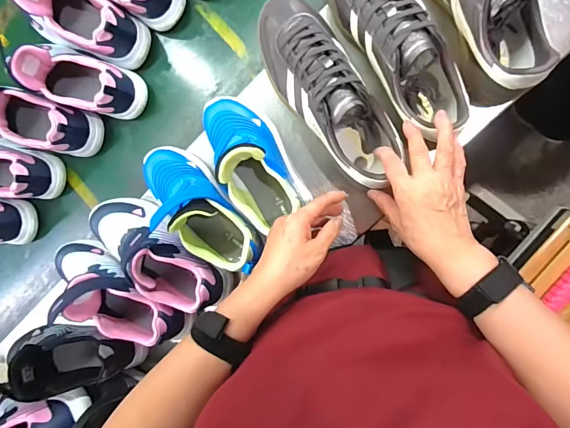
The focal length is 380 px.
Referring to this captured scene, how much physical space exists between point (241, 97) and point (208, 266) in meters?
0.241

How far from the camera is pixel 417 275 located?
443mm

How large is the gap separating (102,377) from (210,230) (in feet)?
0.817

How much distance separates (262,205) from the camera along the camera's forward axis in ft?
1.690

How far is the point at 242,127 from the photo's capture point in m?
0.491

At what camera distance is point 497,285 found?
341 mm

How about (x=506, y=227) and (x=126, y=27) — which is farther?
(x=506, y=227)

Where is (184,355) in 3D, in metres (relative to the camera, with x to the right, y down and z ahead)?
(-0.097, 0.136, 0.361)

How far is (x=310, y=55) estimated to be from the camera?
446mm

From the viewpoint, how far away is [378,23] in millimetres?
423

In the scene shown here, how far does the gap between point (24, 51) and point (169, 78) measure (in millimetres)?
192

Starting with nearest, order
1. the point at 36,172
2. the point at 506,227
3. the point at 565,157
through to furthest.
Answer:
the point at 36,172, the point at 506,227, the point at 565,157

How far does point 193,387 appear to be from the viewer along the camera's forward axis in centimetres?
33.7

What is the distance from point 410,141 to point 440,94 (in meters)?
0.116

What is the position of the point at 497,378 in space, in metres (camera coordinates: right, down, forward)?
(0.139, 0.107, 0.249)

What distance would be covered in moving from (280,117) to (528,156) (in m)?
1.021

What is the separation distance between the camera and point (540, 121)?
102.4 cm

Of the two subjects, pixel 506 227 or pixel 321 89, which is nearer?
pixel 321 89

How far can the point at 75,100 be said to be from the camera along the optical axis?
529 mm

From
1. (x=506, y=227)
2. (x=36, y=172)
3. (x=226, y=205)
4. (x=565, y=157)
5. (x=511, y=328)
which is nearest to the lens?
(x=511, y=328)

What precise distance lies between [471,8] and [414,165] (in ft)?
0.619

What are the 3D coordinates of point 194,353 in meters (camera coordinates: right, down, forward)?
(-0.086, 0.132, 0.358)

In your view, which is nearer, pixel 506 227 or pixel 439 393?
pixel 439 393
